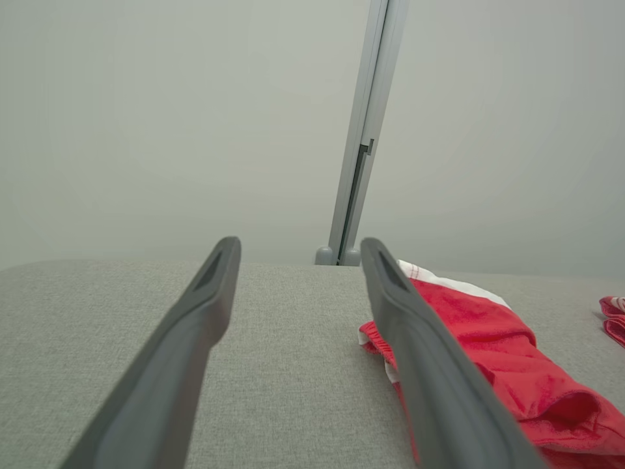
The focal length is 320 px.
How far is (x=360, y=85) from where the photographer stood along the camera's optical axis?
0.625 m

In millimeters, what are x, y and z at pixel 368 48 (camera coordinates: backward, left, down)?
(-597, -106, -354)

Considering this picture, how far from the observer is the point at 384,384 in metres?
0.269

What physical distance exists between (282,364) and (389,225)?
1.817ft

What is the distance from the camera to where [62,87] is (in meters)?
0.574

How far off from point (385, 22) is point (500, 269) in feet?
2.199

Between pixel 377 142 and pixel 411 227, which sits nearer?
pixel 377 142

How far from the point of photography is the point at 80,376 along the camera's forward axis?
0.812ft

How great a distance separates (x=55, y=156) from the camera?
62.6 cm

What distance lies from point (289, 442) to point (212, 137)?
1.874 ft

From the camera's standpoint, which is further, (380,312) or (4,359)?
(4,359)

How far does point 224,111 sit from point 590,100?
78.6 centimetres

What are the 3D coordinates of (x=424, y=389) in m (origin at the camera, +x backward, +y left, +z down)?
(-0.062, -0.021, 0.030)

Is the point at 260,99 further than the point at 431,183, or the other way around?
the point at 431,183

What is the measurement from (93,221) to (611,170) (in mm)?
1216

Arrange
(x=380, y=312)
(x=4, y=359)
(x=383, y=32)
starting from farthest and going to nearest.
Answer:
(x=383, y=32)
(x=4, y=359)
(x=380, y=312)

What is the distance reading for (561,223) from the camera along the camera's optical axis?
0.808 meters

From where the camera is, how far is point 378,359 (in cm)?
29.4

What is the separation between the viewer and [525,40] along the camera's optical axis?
0.614 m

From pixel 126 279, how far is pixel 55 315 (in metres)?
0.083

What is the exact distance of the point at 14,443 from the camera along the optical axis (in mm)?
197

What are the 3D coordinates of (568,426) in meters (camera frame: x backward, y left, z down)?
(-0.198, -0.161, 0.121)

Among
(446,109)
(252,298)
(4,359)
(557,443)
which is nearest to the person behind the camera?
(557,443)
